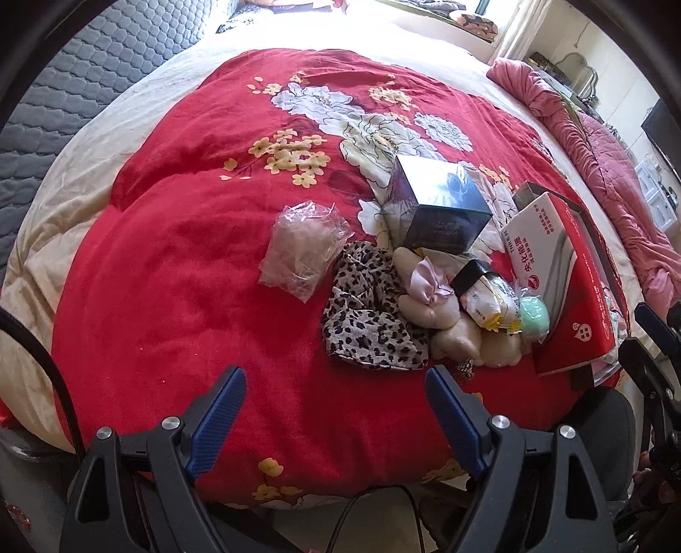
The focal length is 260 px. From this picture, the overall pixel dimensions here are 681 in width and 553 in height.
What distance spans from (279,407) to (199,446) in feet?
0.35

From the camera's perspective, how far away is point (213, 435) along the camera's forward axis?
76 millimetres

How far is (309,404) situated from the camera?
17.1 cm

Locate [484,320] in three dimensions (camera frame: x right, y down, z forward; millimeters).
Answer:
(100, 16, 160)

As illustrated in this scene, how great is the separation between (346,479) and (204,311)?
0.551 feet

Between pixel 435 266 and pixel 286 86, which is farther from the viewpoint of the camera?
pixel 286 86

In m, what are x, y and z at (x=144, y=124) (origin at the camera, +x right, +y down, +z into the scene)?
(-0.294, -0.263, 0.247)

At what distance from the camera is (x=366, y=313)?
185 mm

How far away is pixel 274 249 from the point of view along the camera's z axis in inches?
7.30

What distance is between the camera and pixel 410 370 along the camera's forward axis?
0.623ft

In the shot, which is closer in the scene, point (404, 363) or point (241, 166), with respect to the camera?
point (404, 363)

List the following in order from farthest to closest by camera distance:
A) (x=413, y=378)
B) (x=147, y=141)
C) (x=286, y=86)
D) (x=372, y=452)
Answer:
(x=286, y=86) > (x=147, y=141) > (x=413, y=378) > (x=372, y=452)

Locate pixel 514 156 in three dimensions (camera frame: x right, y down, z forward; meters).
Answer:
(0.345, -0.276, 0.370)

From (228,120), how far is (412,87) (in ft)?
1.29

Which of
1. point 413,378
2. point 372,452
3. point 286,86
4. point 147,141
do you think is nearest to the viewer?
point 372,452

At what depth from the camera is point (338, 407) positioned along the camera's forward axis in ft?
0.57

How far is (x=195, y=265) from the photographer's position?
0.625 feet

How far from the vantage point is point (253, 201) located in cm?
21.9

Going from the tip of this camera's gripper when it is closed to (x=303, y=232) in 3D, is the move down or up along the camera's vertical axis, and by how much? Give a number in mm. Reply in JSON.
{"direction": "up", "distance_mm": 80}

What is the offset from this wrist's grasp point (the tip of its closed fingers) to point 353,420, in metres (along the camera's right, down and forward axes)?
(0.011, 0.052, 0.041)

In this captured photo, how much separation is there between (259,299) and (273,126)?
0.766 ft

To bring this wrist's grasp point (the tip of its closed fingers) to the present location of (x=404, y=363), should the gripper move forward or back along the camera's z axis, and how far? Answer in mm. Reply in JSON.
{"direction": "forward", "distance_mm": 44}

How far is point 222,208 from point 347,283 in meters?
0.13

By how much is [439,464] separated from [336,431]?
102 millimetres

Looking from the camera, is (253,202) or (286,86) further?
(286,86)

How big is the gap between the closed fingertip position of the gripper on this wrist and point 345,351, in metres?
0.03

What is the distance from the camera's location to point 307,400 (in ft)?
0.56
